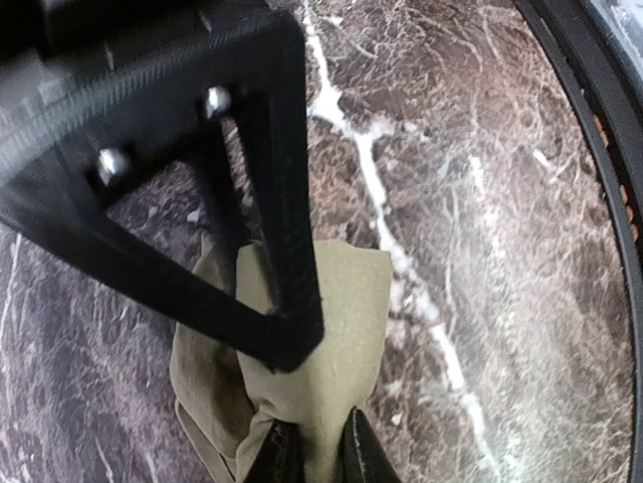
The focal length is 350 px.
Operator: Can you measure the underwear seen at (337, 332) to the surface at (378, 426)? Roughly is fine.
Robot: 5 cm
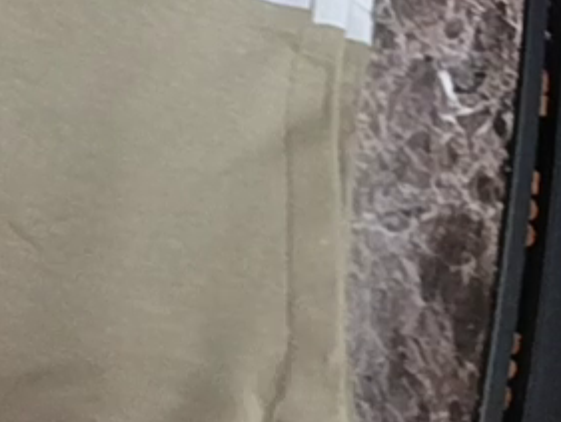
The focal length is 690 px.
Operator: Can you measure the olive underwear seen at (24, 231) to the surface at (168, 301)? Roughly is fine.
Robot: 4 cm
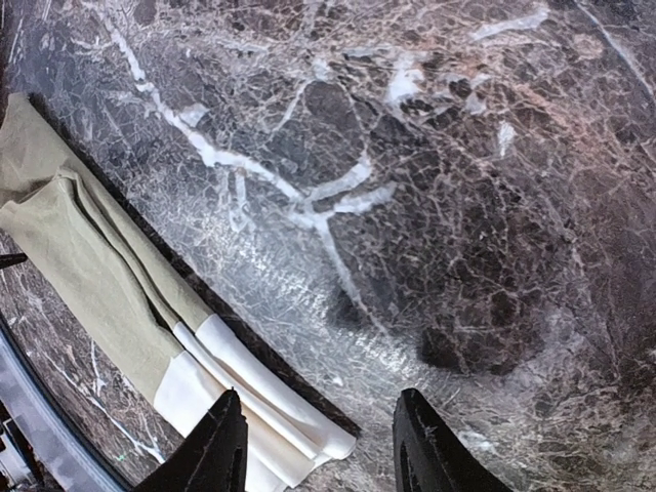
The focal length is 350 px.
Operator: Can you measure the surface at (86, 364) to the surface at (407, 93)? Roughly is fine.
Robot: 26 cm
